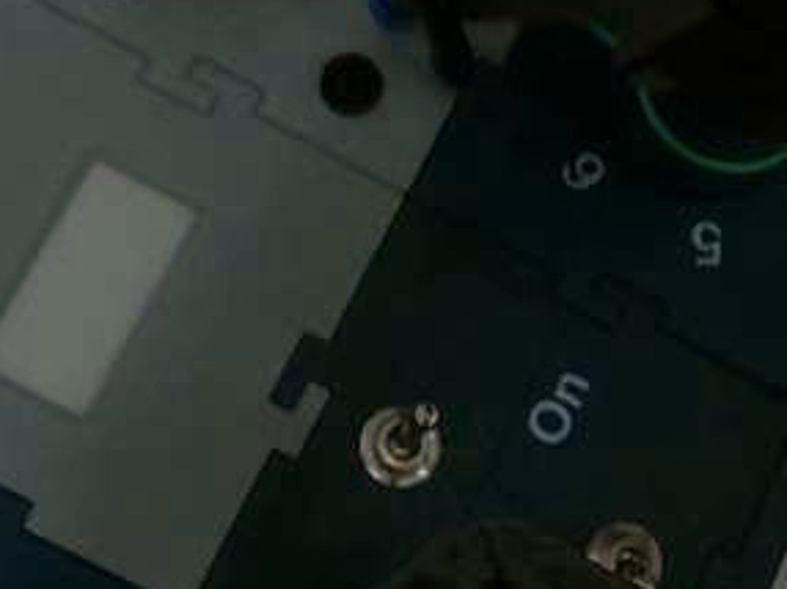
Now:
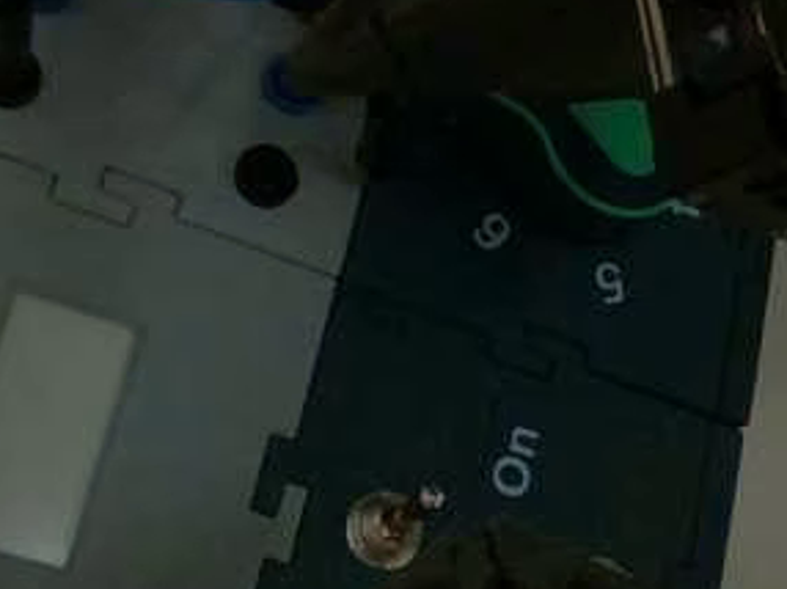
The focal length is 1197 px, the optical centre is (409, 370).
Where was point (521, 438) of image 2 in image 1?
[569, 386]
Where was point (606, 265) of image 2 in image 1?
[706, 225]
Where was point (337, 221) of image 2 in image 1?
[416, 138]
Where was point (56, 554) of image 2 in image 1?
[79, 404]
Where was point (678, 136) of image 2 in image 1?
moved
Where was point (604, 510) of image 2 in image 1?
[648, 477]
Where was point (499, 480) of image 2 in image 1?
[536, 423]
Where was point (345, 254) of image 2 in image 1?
[418, 172]
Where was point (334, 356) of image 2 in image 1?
[385, 269]
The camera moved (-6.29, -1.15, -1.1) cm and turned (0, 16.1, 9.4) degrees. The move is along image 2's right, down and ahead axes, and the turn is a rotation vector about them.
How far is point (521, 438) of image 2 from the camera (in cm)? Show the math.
Match in image 1: (569, 386)
Lens distortion: small
Corrected for the turn = (569, 386) rotated by (0, -16.1, -9.4) degrees = (232, 387)
Parallax in x = 232 − 521 = -289 px
Pixels from centre = 232 − 409 = -177 px
Depth = (focal length × move right − pixels from centre × move ahead) / parallax = (1197 × (-6.29) − (-177) × (-1.1)) / (-289) = (-7529.13 − 194.7) / (-289) = -7723.83 / (-289) = 26.7 cm
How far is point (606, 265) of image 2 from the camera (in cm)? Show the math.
Match in image 1: (706, 225)
Lens distortion: small
Corrected for the turn = (706, 225) rotated by (0, -16.1, -9.4) degrees = (338, 211)
Parallax in x = 338 − 606 = -268 px
Pixels from centre = 338 − 409 = -71 px
Depth = (focal length × move right − pixels from centre × move ahead) / parallax = (1197 × (-6.29) − (-71) × (-1.1)) / (-268) = (-7529.13 − 78.1) / (-268) = -7607.23 / (-268) = 28.4 cm
